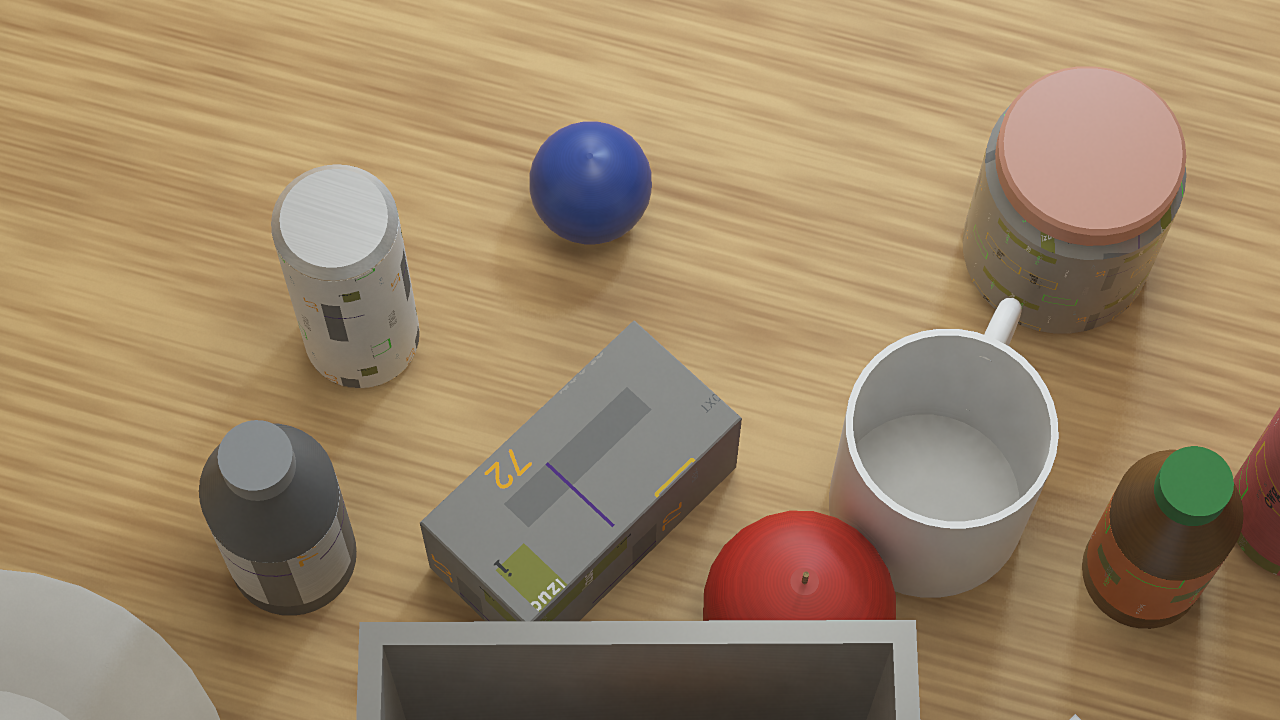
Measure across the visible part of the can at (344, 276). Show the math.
Actual size ≈ 5.2 cm
Edge pixels: (289, 293), (406, 259)
Size in pixels = √((406 − 289)² + (293 − 259)²) = 122 px
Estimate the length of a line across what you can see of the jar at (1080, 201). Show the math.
Actual size ≈ 8.5 cm
Edge pixels: (980, 168), (1168, 231)
Size in pixels = √((1168 − 980)² + (231 − 168)²) = 198 px
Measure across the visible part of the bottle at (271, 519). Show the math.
Actual size ≈ 5.4 cm
Edge pixels: (217, 544), (339, 489)
Size in pixels = √((339 − 217)² + (544 − 489)²) = 134 px
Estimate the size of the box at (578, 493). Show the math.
Actual size ≈ 14.1 cm
Edge pixels: (467, 603), (697, 378)
Size in pixels = √((697 − 467)² + (603 − 378)²) = 322 px
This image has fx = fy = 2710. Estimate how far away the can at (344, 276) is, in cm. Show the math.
Depth = focal length × actual size / size in pixels = 2710 × 5.2 / 122 = 115.5 cm
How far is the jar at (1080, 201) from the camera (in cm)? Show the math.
Depth = focal length × actual size / size in pixels = 2710 × 8.5 / 198 = 116.3 cm
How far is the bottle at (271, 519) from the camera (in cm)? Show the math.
Depth = focal length × actual size / size in pixels = 2710 × 5.4 / 134 = 109.2 cm
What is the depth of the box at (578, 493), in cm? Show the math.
Depth = focal length × actual size / size in pixels = 2710 × 14.1 / 322 = 118.7 cm
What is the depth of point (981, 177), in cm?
119.6
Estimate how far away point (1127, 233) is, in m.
1.155
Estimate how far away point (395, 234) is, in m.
1.127
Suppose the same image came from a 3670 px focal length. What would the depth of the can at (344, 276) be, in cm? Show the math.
Depth = focal length × actual size / size in pixels = 3670 × 5.2 / 122 = 156.4 cm
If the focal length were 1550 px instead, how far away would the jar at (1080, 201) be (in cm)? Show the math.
Depth = focal length × actual size / size in pixels = 1550 × 8.5 / 198 = 66.5 cm
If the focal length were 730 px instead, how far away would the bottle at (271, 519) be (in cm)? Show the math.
Depth = focal length × actual size / size in pixels = 730 × 5.4 / 134 = 29.4 cm
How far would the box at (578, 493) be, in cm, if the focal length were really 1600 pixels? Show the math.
Depth = focal length × actual size / size in pixels = 1600 × 14.1 / 322 = 70.1 cm
